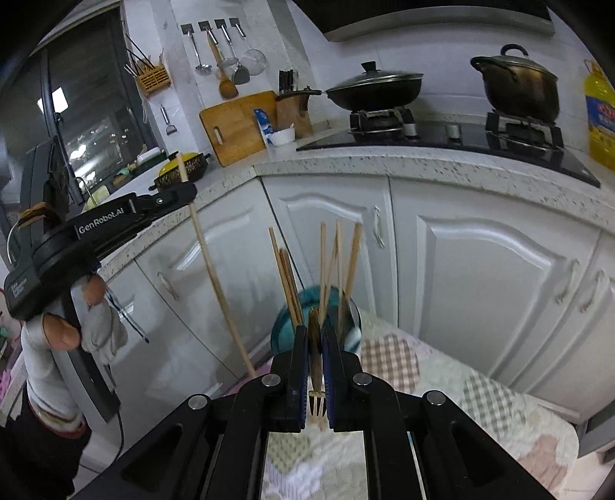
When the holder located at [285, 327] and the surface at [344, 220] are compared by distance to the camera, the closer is the holder located at [285, 327].
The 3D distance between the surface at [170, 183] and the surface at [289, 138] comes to 51.2 cm.
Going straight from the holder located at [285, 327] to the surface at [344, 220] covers 35.9 cm.
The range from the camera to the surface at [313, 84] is 87.1 cm.
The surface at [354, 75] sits 74.2 cm from the camera.
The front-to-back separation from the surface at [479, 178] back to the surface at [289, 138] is 57.3 cm.
